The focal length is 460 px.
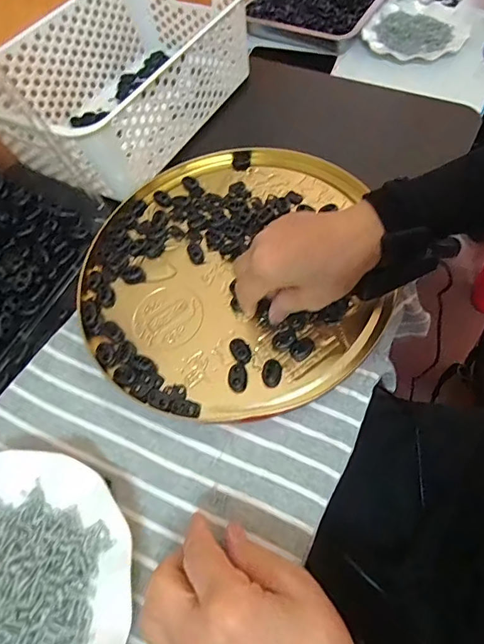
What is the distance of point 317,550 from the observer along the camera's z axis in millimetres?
432

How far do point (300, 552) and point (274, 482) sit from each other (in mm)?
47

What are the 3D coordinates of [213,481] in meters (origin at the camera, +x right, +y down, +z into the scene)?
(-0.019, 0.115, 0.357)

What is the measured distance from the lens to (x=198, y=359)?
40.4 cm

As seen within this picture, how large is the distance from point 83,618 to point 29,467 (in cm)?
10.8

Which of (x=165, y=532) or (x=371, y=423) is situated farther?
(x=371, y=423)

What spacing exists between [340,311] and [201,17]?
469mm

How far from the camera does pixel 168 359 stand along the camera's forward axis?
0.41 metres

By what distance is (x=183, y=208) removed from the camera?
19.07 inches

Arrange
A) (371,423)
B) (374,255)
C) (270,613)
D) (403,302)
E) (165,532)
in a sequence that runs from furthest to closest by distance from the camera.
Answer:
(371,423), (403,302), (165,532), (374,255), (270,613)

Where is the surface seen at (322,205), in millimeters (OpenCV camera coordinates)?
(84, -121, 455)

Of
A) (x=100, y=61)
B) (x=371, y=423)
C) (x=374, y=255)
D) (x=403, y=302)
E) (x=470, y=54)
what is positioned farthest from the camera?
(x=470, y=54)

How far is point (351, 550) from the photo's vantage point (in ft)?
1.41

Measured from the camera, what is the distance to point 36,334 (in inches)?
17.42

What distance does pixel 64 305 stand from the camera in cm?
45.3

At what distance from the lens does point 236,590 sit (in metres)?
0.25

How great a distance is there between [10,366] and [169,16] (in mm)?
505

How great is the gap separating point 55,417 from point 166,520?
13.0 cm

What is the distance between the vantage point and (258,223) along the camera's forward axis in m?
0.45

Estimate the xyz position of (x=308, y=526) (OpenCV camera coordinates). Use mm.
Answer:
(48, 139, 333)

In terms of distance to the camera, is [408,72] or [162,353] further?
[408,72]

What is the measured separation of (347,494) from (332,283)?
22.9cm

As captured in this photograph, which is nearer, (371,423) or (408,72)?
(371,423)
